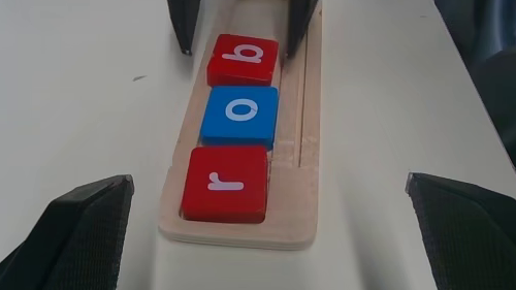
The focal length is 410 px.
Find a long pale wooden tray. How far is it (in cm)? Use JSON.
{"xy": [253, 12], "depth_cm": 22.7}
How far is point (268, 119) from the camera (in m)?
0.159
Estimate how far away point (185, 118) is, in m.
0.174
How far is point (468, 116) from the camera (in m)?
0.173
